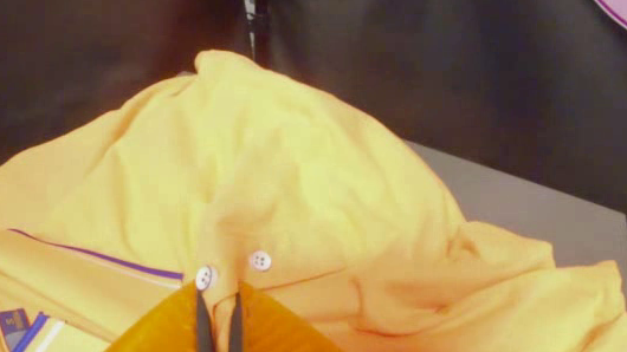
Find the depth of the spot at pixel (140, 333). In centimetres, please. about 10 cm
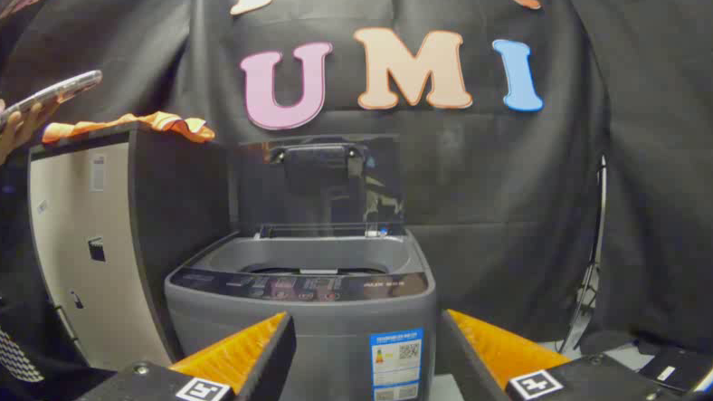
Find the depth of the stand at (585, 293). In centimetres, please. about 79 cm
